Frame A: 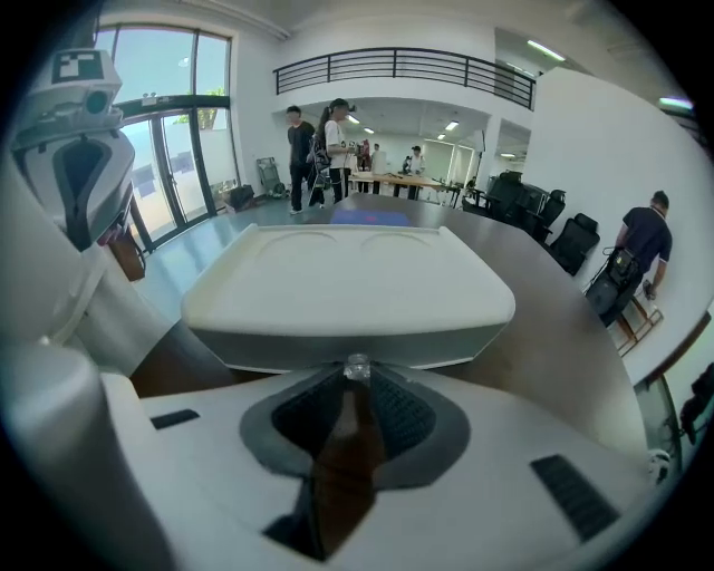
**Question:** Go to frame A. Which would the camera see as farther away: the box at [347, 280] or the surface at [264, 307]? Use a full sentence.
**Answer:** Comparing how far the box at [347, 280] and the surface at [264, 307] are from the camera, the farther is the box at [347, 280].

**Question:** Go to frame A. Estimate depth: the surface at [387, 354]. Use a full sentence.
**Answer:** The camera sees the surface at [387, 354] at a depth of 124 mm.

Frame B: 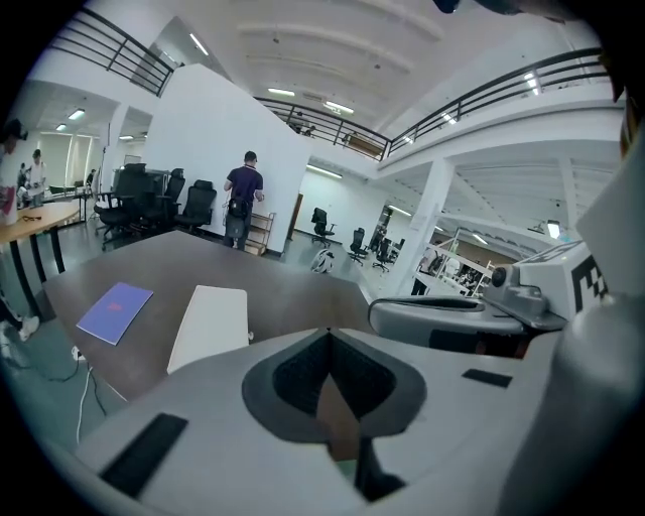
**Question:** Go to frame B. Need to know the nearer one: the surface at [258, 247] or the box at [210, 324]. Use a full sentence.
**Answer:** Comparing the surface at [258, 247] with the box at [210, 324], the nearer to the camera is the box at [210, 324].

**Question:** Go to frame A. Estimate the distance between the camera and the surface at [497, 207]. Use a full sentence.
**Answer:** The photo places the surface at [497, 207] at a depth of 1924 mm.

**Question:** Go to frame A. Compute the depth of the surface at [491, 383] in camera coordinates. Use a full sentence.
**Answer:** The estimated depth of the surface at [491, 383] from the camera is 124 mm.

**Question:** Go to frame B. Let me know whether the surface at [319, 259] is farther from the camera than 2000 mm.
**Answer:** Yes

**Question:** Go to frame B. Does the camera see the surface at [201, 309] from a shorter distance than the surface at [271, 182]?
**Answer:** Yes

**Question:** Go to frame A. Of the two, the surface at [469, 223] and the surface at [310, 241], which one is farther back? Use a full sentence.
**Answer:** Measured from the camera, the farther of the surface at [469, 223] and the surface at [310, 241] is the surface at [469, 223].

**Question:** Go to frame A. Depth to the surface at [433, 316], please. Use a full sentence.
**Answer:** The distance between the camera and the surface at [433, 316] comes out to 102 mm.

